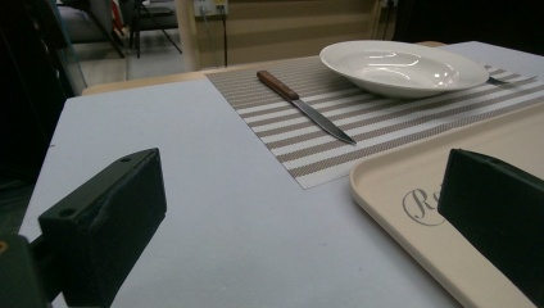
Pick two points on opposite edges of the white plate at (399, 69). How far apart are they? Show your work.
True size ≈ 19.5 cm
Edges: (324, 63), (488, 78)
Size in pixels = √((488 - 324)² + (78 - 63)²) = 165 px
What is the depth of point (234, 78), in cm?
41.6
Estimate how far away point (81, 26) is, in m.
2.51
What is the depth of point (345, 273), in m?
0.16
